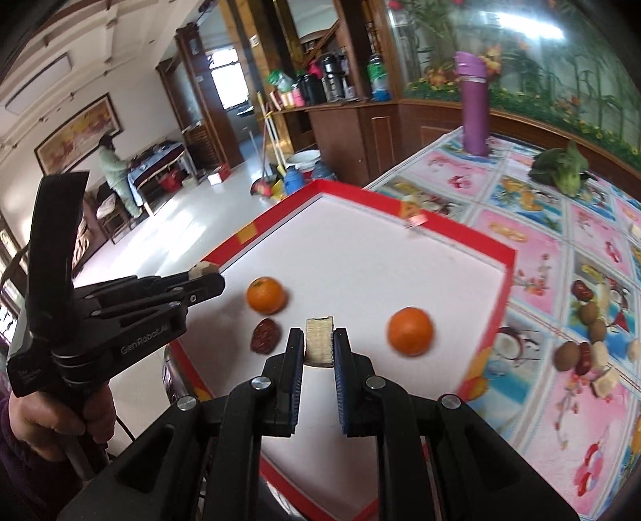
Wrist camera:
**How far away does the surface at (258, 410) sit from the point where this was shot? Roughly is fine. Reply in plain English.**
It's roughly 7 cm from the lens.

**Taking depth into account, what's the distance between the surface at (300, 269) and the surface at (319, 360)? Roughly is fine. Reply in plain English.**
Approximately 14 cm.

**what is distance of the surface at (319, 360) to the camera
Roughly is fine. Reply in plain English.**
Roughly 11 cm.

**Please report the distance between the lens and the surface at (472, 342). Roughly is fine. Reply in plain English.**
Looks like 16 cm.

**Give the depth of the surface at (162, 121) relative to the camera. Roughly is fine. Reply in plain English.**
Its depth is about 330 cm.

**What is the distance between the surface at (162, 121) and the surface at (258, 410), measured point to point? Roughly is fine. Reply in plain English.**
Roughly 517 cm in a straight line.

